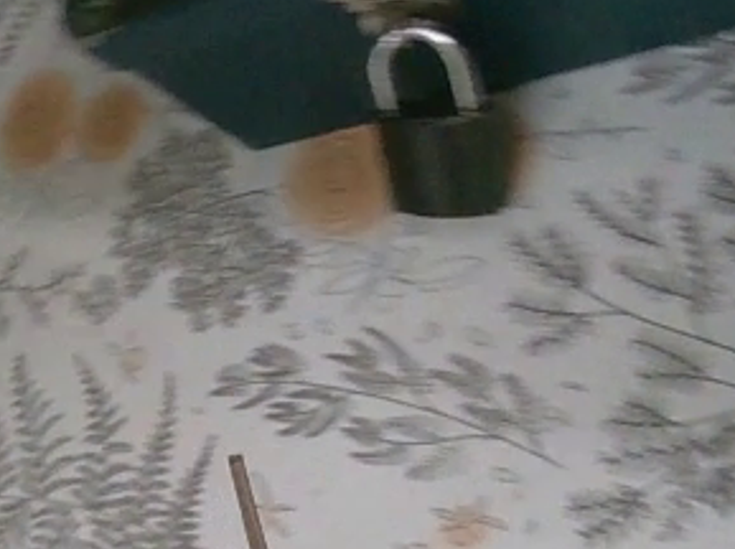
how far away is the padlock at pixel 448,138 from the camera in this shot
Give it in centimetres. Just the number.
24.3
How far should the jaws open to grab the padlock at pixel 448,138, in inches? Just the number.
1.2
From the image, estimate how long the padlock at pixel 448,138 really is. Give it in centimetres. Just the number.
4.9
